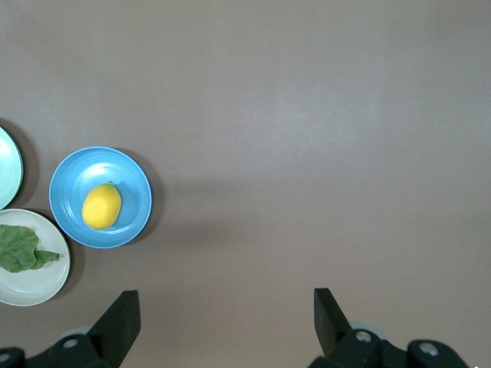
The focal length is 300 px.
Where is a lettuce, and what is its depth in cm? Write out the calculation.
Position in the image: (19, 254)
Edge pixels: (29, 228), (29, 269)
Size in the image = 269 - 228 = 41 px
True size ≈ 8.2 cm
Distance = focal length × true size / size in the image = 300 × 8.2 / 41 = 60.0 cm
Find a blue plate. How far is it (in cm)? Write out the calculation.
Position in the image: (93, 166)
Edge pixels: (49, 197), (151, 197)
Size in the image = 151 - 49 = 102 px
True size ≈ 19.6 cm
Distance = focal length × true size / size in the image = 300 × 19.6 / 102 = 57.6 cm
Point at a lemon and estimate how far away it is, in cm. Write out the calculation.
Position in the image: (101, 207)
Edge pixels: (95, 188), (107, 226)
Size in the image = √((107 - 95)² + (226 - 188)²) = 40 px
True size ≈ 7.4 cm
Distance = focal length × true size / size in the image = 300 × 7.4 / 40 = 55.5 cm
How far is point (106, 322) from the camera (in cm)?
11.7
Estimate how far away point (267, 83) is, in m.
0.561
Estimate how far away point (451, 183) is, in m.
0.574
